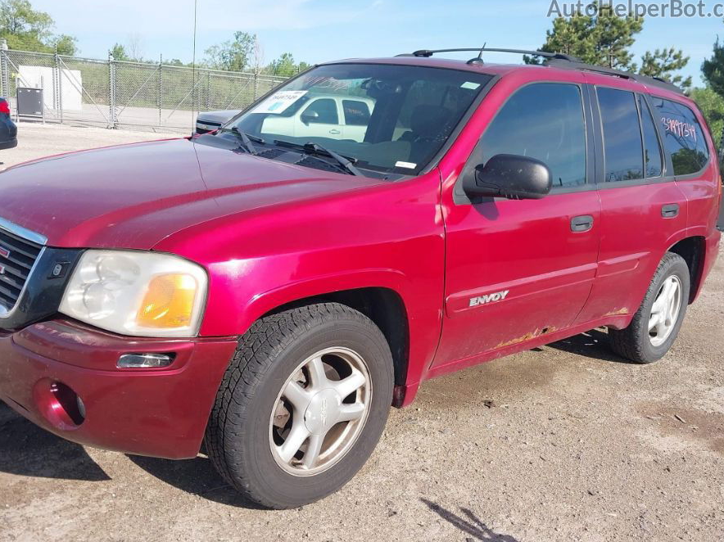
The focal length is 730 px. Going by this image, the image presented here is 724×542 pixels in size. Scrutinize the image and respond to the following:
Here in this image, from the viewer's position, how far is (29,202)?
283cm

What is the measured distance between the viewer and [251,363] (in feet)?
8.50

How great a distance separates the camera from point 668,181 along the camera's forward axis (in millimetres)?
4643

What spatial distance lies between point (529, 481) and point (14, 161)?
1211cm

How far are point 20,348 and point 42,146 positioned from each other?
48.3 feet

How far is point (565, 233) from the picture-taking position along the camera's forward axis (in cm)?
376

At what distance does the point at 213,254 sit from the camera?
2462 mm

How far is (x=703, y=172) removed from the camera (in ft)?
16.8

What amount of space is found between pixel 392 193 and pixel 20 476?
6.32 ft

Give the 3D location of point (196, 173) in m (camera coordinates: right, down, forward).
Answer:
(-0.71, -0.42, 3.14)

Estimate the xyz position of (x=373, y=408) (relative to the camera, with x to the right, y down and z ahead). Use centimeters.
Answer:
(5, 58, 309)

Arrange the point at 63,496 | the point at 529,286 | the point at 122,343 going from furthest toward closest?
the point at 529,286, the point at 63,496, the point at 122,343

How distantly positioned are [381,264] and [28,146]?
1447 cm

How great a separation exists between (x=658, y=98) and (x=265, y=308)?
3450 mm

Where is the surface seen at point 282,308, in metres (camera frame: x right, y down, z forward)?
(-0.30, 0.14, 2.78)

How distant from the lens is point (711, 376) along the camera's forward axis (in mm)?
5060

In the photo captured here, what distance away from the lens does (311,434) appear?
2904mm

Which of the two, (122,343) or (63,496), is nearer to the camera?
(122,343)

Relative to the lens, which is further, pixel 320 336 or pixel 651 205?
pixel 651 205

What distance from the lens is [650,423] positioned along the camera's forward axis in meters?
4.17

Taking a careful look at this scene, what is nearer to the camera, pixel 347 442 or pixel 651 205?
pixel 347 442

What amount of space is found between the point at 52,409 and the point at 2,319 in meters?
0.38

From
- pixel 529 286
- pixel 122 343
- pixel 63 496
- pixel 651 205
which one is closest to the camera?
pixel 122 343
